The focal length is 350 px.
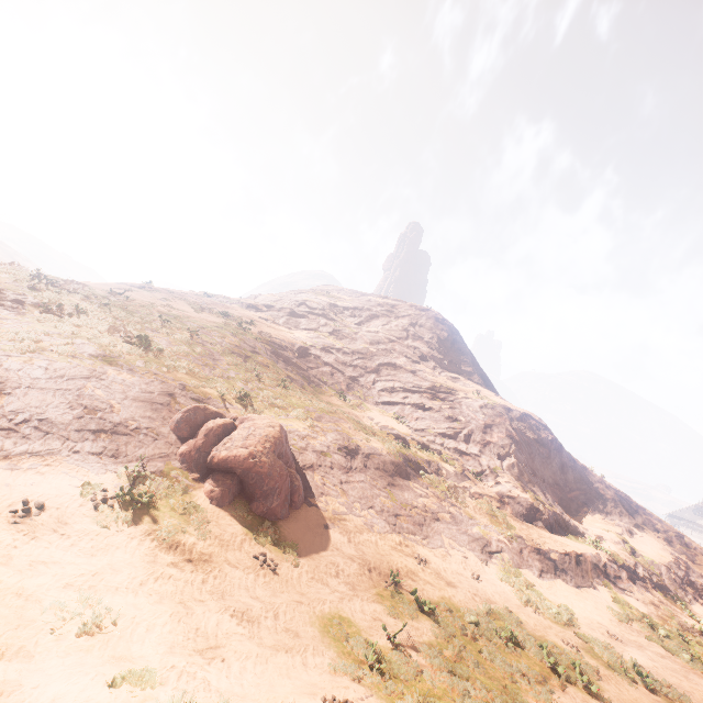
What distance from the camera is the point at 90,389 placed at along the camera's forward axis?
42.5 ft

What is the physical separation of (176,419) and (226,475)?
3.21 meters

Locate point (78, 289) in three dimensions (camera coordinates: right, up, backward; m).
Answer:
(-15.39, 3.50, -19.81)

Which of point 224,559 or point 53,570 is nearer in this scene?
point 53,570

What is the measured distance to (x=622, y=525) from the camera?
2989cm

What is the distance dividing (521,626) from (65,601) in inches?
530

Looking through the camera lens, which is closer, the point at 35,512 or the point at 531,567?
the point at 35,512

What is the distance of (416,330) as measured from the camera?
153 ft

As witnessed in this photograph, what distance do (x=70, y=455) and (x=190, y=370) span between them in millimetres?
7249

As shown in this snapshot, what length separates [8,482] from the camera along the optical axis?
9.19 meters

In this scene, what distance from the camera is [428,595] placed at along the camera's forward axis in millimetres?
11945

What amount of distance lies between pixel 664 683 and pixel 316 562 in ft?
40.2

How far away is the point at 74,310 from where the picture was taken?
691 inches

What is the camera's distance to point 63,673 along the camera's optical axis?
5320 millimetres

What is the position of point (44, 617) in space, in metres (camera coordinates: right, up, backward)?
(-5.45, -4.72, -6.23)

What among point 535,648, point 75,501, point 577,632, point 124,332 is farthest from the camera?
point 124,332

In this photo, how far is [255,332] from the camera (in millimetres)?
29094

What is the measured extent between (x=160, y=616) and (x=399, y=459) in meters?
14.3

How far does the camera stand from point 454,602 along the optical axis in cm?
1216

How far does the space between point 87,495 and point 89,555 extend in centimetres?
210

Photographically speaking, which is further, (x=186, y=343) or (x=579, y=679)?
(x=186, y=343)

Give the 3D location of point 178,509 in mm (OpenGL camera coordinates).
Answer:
(-5287, -4817, -10742)

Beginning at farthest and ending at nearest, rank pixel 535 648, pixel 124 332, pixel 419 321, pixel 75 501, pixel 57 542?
pixel 419 321, pixel 124 332, pixel 535 648, pixel 75 501, pixel 57 542
